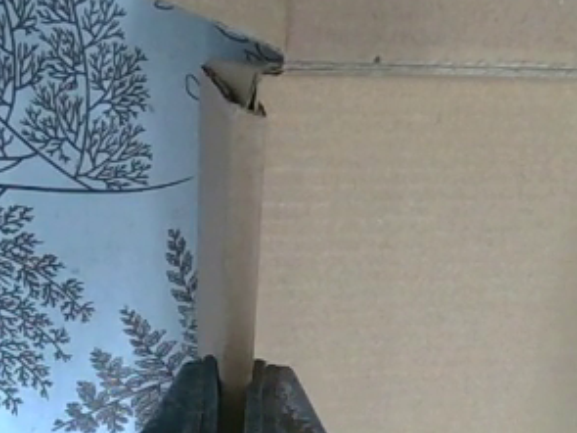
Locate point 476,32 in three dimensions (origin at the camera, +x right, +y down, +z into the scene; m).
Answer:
(0.037, -0.036, 0.172)

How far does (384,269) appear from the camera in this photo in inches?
7.73

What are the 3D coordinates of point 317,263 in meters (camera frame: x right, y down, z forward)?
(0.006, 0.011, 0.192)

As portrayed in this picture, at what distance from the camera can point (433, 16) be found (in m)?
0.168

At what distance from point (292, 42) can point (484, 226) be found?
6.8cm

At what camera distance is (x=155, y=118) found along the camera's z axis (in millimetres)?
182

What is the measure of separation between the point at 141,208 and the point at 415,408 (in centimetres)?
8.4

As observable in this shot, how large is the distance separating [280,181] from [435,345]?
2.25 inches

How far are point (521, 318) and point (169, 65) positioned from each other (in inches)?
4.09

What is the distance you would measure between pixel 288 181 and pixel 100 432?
0.242 feet

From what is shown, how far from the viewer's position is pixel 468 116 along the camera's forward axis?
0.190 m

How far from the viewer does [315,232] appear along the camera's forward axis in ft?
0.624

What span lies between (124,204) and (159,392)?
0.046m

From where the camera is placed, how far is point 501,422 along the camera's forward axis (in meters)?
0.214

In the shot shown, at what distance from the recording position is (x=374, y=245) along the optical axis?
194 millimetres

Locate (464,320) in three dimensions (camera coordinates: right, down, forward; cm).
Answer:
(4.2, 2.5, 20.4)

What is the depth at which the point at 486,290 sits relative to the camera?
20.3cm

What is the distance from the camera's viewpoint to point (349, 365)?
0.659 feet
